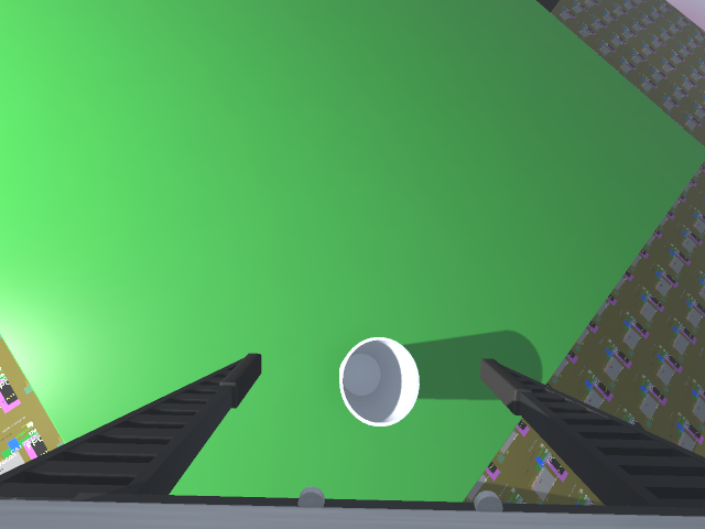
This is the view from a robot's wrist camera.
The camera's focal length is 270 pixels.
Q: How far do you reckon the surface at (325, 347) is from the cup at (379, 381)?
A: roughly 8.0 cm
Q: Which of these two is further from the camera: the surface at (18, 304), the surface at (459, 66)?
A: the surface at (459, 66)
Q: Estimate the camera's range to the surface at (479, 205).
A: roughly 46.5 cm
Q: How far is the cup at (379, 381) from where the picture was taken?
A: roughly 34.1 cm
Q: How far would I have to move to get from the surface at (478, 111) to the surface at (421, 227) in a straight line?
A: roughly 30.1 cm
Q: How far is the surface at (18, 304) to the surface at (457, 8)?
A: roughly 95.2 cm
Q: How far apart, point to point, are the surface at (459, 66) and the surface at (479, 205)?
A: roughly 33.2 cm
